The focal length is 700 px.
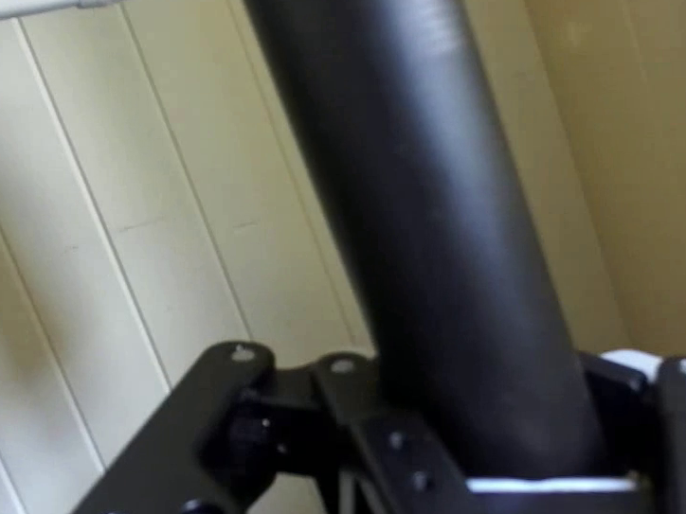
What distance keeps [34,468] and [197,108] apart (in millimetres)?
342

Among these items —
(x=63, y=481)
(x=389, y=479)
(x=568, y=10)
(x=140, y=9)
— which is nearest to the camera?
(x=389, y=479)

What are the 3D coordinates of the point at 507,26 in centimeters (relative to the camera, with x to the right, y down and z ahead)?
(13.3, -18.7, 56.2)

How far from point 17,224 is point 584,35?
0.461 metres

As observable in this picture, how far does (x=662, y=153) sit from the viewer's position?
1.440 ft

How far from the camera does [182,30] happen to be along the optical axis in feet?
1.800

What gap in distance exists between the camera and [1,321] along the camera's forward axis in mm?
577

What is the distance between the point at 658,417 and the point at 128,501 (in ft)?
0.256

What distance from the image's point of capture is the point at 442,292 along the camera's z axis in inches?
4.24

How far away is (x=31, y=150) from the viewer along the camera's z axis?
1.824 feet

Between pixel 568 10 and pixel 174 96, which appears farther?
pixel 174 96

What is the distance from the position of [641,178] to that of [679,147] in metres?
0.063

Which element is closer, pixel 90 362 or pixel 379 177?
pixel 379 177

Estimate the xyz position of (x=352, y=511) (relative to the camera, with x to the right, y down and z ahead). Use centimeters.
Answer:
(0.1, 4.0, 11.1)

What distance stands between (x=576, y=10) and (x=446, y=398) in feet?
1.452

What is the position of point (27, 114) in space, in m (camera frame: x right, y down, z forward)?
(-0.255, -0.115, 0.551)

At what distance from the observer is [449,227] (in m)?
0.105

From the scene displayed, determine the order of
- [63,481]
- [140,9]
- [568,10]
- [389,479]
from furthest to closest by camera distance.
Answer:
[63,481] > [140,9] > [568,10] > [389,479]

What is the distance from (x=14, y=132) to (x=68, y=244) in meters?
0.100

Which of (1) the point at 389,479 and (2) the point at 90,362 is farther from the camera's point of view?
(2) the point at 90,362

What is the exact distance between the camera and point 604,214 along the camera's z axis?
563 millimetres

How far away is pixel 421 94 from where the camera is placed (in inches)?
3.98

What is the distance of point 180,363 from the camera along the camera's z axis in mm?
593
